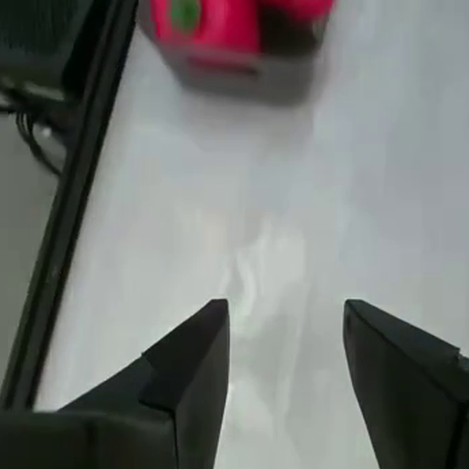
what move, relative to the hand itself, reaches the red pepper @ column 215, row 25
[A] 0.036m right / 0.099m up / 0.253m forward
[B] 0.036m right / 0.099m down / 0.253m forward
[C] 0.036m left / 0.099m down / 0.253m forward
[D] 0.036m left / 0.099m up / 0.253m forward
[D]
